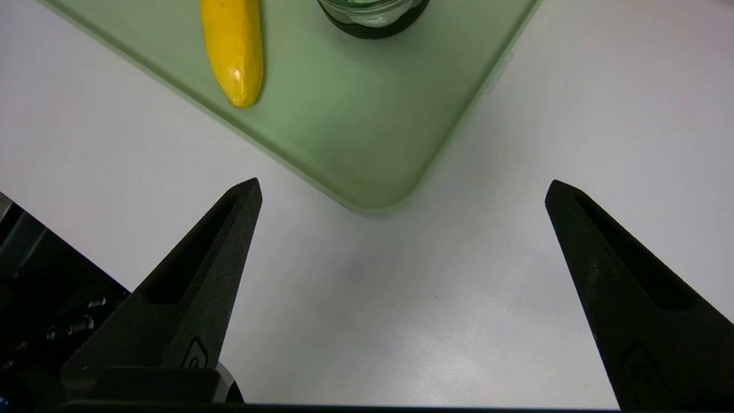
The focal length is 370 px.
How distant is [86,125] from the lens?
0.913 ft

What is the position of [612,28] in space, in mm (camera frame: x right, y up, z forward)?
(153, 114, 233)

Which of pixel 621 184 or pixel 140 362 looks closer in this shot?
pixel 140 362

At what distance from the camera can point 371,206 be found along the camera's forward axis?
0.817 feet

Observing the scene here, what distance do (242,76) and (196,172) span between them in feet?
0.260

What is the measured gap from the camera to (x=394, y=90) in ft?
0.815

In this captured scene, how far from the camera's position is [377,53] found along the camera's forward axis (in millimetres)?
250

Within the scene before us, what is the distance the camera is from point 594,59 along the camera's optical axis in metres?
0.234

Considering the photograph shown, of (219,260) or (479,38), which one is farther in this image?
(479,38)

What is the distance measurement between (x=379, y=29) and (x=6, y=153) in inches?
11.89

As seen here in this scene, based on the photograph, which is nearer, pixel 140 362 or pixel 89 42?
pixel 140 362

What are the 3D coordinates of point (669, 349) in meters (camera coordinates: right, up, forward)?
(0.053, -0.025, 0.066)

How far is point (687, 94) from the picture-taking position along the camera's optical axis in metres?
0.227

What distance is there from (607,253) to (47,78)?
1.240ft

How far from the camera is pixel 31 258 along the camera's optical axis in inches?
15.89

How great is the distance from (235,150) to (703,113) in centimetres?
30.2

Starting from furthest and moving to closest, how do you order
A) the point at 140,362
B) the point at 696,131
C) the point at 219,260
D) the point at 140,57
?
1. the point at 140,57
2. the point at 696,131
3. the point at 219,260
4. the point at 140,362

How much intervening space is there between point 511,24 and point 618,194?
128 mm

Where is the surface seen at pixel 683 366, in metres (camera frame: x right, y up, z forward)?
(0.053, -0.027, 0.063)

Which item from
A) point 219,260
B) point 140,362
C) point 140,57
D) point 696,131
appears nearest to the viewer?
point 140,362

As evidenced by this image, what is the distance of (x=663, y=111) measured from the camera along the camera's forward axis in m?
0.228

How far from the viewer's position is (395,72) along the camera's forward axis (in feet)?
0.816
